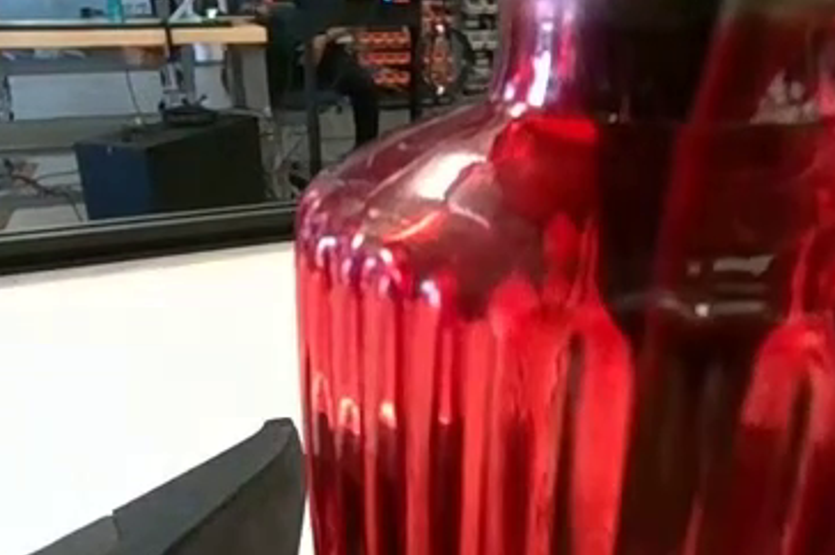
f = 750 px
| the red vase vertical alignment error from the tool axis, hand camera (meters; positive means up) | 0.039 |
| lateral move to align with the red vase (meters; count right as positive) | 0.006 |
